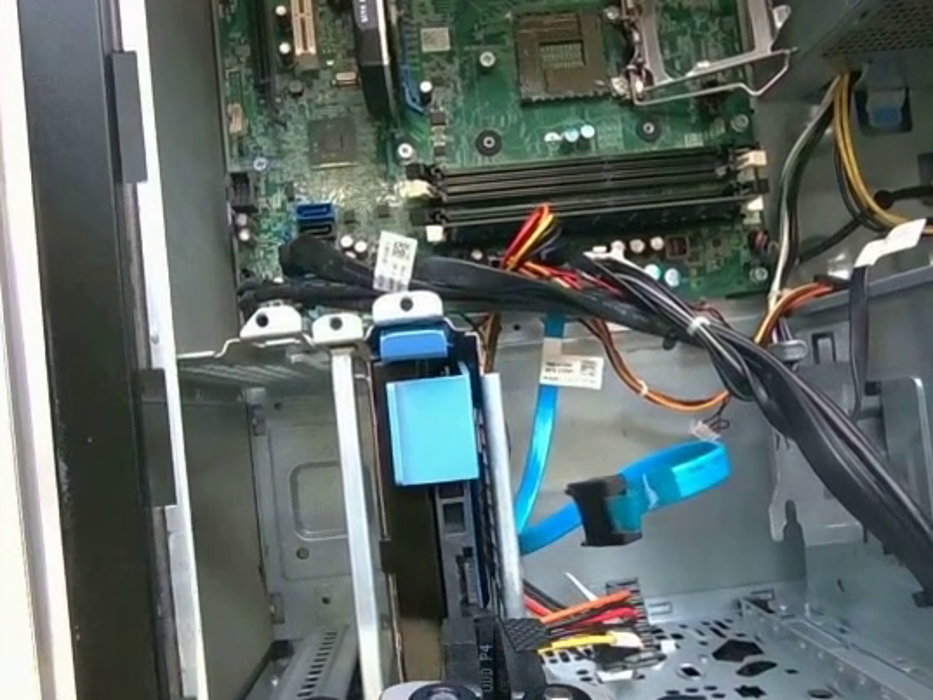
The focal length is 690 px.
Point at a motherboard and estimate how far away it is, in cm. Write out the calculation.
Location: (426, 101)
Opposite edges: (224, 129), (751, 129)
Size in pixels = 751 - 224 = 527 px
Physical size ≈ 24.3 cm
Depth = focal length * physical size / size in pixels = 690 * 24.3 / 527 = 31.8 cm
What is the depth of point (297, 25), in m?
0.30
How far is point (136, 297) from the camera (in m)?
0.16
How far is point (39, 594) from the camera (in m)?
0.33
